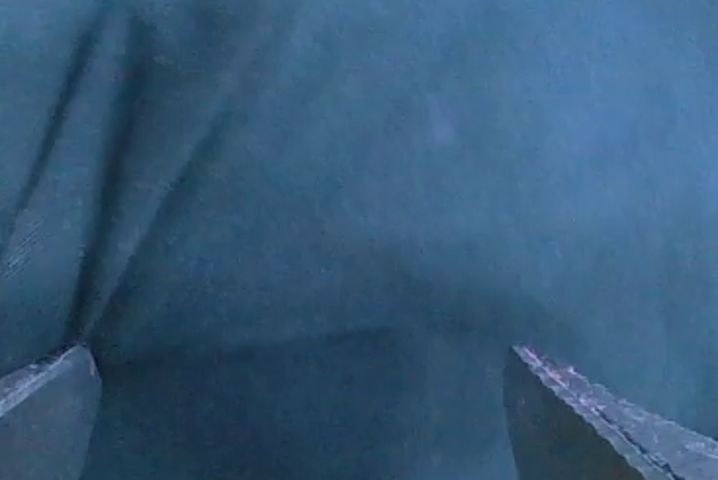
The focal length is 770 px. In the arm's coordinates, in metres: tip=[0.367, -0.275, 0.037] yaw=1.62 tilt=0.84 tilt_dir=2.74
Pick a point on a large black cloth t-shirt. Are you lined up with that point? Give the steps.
Large black cloth t-shirt: at (323, 102)
Going straight down, the gripper lands at: (263, 345)
Gap right in the image ≈ 0.016 m
Gap up in the image ≈ 0.051 m
Image right, in the arm's axes = (cos(yaw), sin(yaw)) = (cos(1.62), sin(1.62)) = (-0.049, 0.999)
Image up, in the arm's axes = (-sin(yaw), cos(yaw)) = (-0.999, -0.049)
Move = gap right × image right + gap up × image up = 0.016 × (-0.049, 0.999) + 0.051 × (-0.999, -0.049) = (-0.052, 0.013) m
New position = tip + move = (0.367, -0.275) + (-0.052, 0.013) = (0.315, -0.262) m
Distance to move = √((-0.052)² + 0.013²) = 0.054 m
Lined up (within 0.02 m)? 0.054 ≥ 0.02, so no
